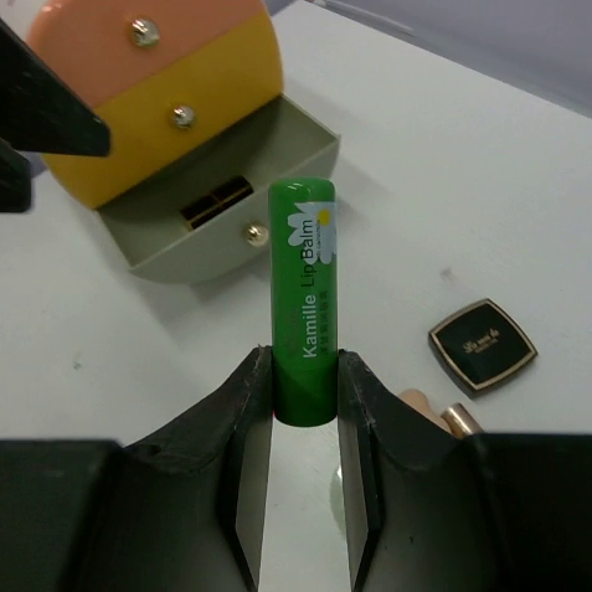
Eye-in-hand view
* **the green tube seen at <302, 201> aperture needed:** 17 mm
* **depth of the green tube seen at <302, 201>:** 127 mm
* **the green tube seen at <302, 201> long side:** 67 mm
